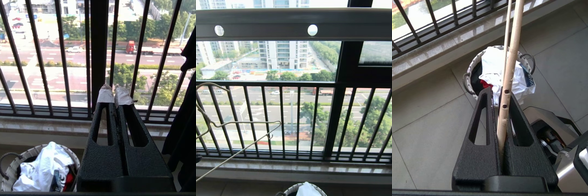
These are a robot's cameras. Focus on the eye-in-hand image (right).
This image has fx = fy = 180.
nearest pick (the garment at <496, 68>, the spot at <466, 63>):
garment at <496, 68>
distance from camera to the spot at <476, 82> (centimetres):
104.0
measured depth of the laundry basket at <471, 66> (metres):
1.031
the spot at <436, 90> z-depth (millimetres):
1300
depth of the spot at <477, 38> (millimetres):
1169
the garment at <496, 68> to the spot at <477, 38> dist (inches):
13.1
